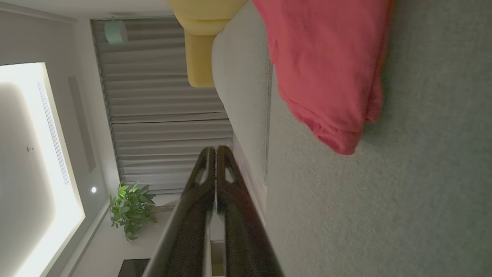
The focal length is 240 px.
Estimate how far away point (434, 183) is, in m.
0.116
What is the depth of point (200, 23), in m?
1.599
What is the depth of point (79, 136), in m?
3.531
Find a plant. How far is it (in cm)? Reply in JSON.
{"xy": [131, 204], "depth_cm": 342.8}
